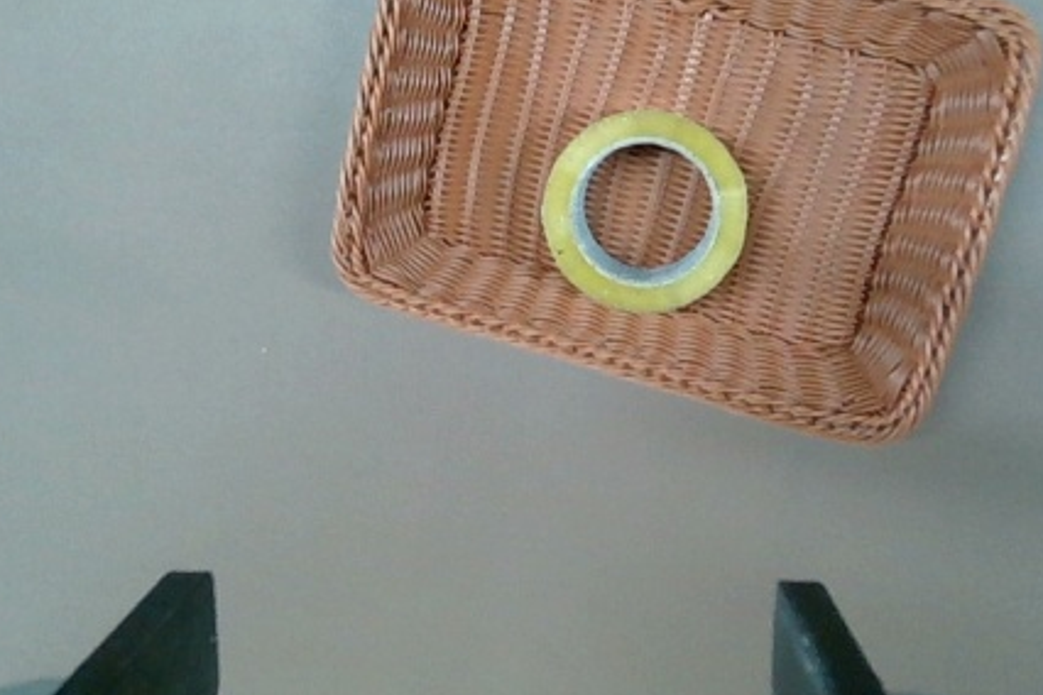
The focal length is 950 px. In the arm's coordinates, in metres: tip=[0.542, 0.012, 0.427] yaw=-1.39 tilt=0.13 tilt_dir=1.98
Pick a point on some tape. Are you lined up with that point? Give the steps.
Tape: at (642, 289)
Going straight down, the gripper lands at: (628, 298)
Error right in the picture ~ 0.009 m
Error up in the picture ~ 0.005 m
Picture right, in the arm's axes = (cos(yaw), sin(yaw)) = (cos(-1.39), sin(-1.39)) = (0.180, -0.984)
Picture up, in the arm's axes = (-sin(yaw), cos(yaw)) = (0.984, 0.180)
Move = error right * picture right + error up * picture up = 0.009 * (0.180, -0.984) + 0.005 * (0.984, 0.180) = (0.007, -0.008) m
New position = tip + move = (0.542, 0.012) + (0.007, -0.008) = (0.549, 0.004) m
Distance to move = sqrt(0.007**2 + (-0.008)**2) = 0.011 m
Lined up (within 0.02 m)? 0.011 < 0.02, so yes
